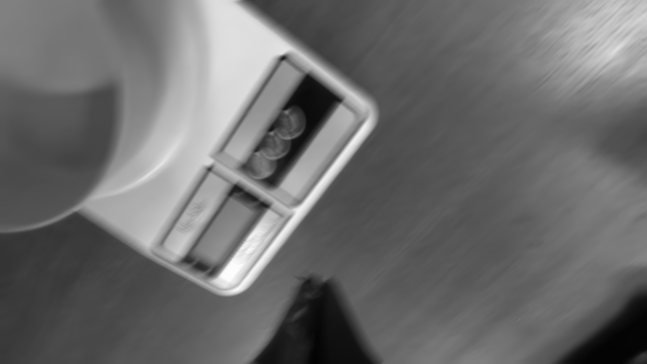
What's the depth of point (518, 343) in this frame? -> Estimated at 9.3 inches.
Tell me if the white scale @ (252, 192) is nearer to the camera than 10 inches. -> yep
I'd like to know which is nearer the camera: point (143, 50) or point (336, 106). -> Point (143, 50) is the nearer one.
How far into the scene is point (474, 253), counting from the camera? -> Around 8.6 inches.
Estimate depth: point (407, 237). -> 8.5 inches, roughly.
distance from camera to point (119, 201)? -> Somewhere near 7.6 inches.
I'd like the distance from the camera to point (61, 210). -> I'd say 5.2 inches.
